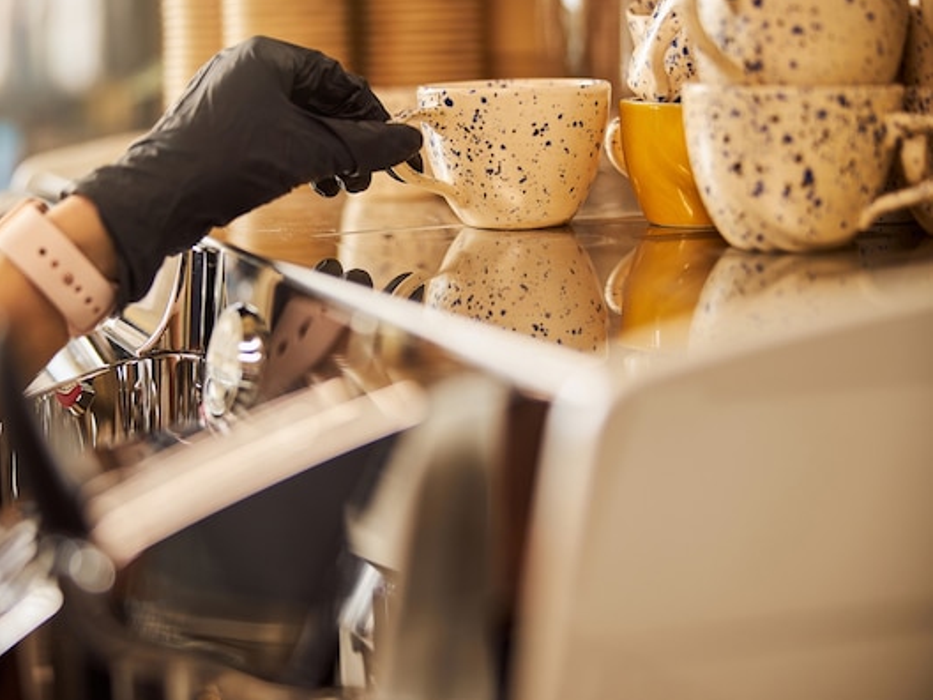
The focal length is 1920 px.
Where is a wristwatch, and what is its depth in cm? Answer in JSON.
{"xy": [52, 264], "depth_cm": 83.4}
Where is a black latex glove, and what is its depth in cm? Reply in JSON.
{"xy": [241, 151], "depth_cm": 84.7}
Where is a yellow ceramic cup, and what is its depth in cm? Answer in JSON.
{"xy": [656, 161], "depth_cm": 91.7}
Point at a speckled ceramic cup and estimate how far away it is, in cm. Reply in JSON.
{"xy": [511, 147], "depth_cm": 92.1}
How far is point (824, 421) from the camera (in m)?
0.632
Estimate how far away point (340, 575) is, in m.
0.669
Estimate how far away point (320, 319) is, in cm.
76.6
